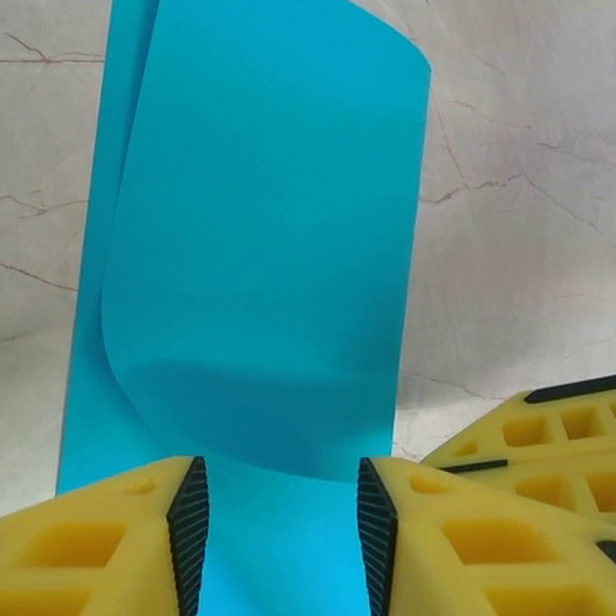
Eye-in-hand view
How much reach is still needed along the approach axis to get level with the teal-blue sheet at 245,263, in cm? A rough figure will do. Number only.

6

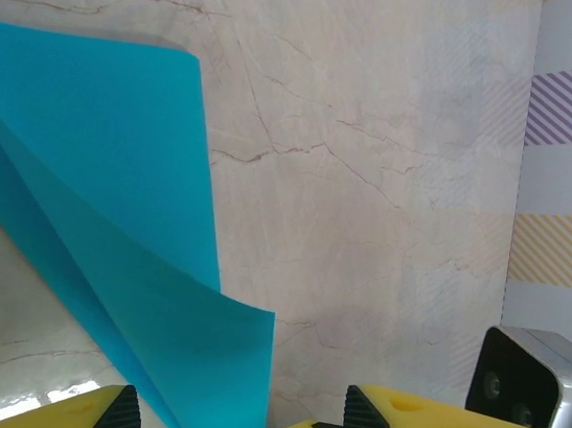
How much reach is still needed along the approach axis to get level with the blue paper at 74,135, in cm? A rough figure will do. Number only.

4

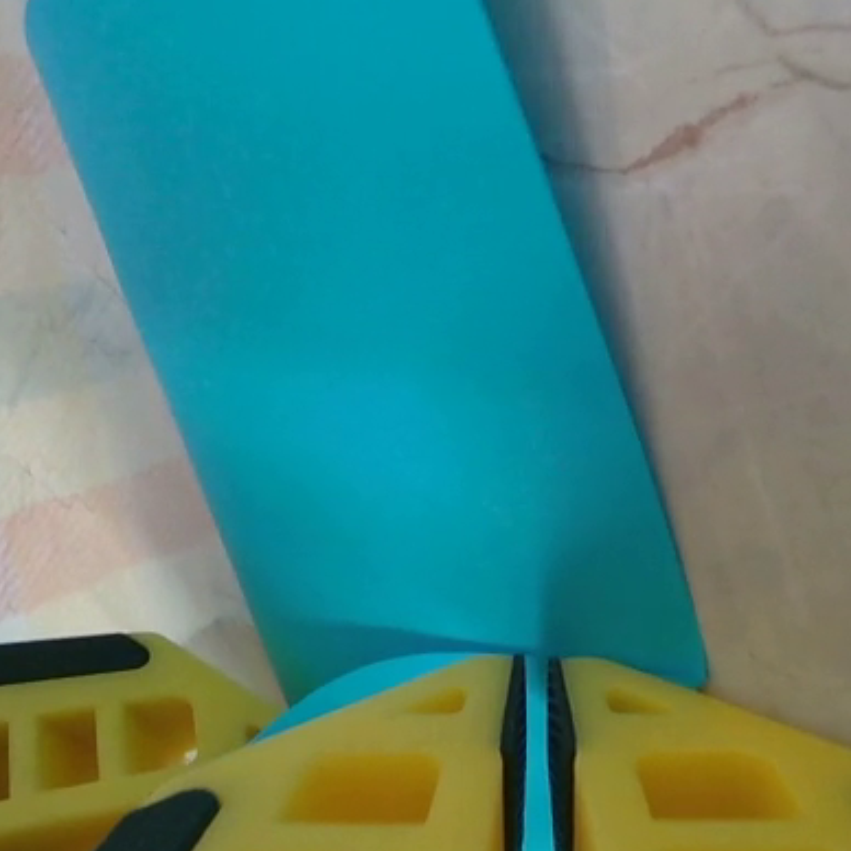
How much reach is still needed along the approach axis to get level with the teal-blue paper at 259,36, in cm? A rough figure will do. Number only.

3

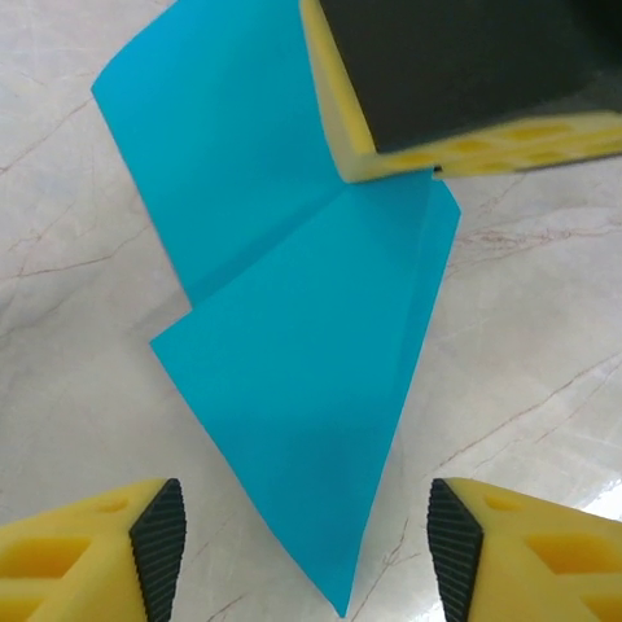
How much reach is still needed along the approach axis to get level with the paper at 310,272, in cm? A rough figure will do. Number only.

8

